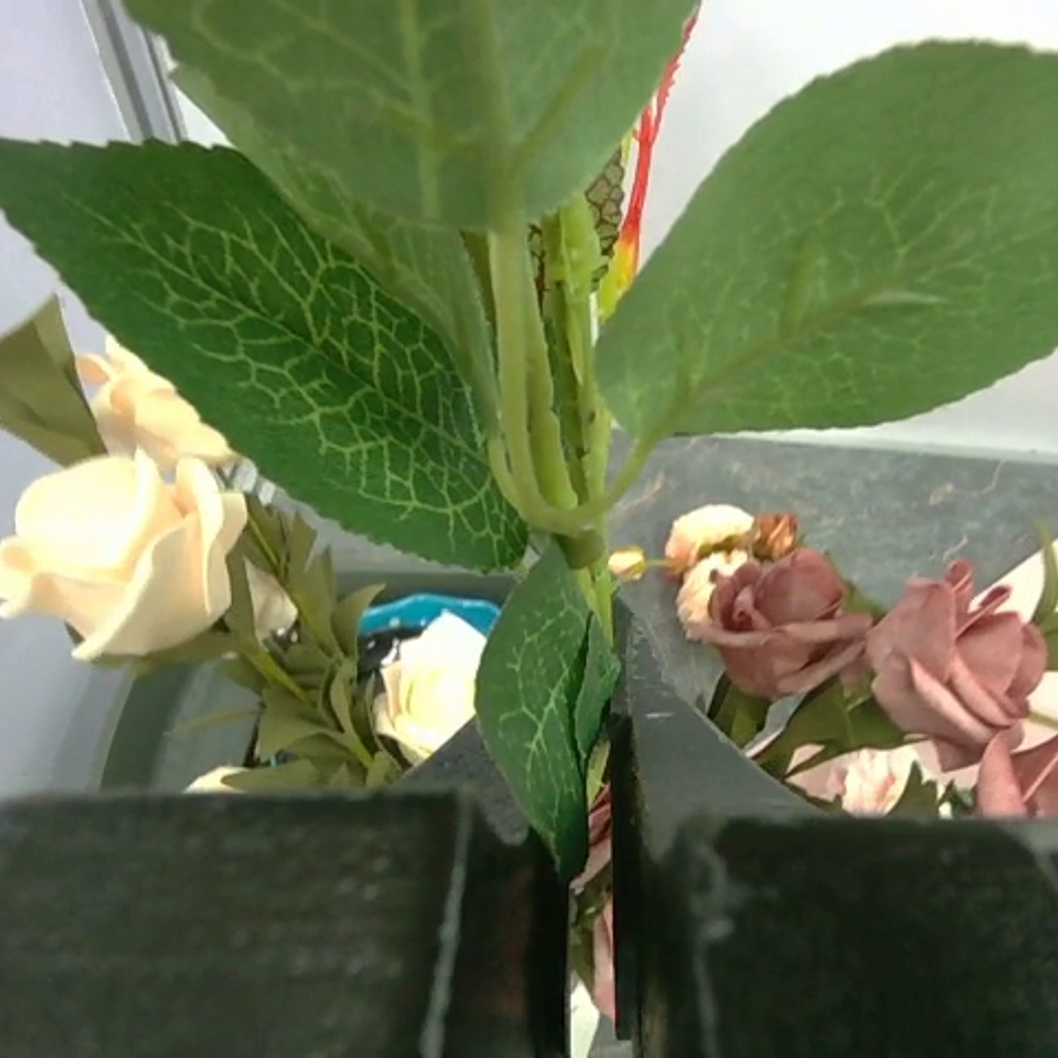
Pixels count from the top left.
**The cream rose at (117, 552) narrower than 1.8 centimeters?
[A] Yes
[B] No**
B

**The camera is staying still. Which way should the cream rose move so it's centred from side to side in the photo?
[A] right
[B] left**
A

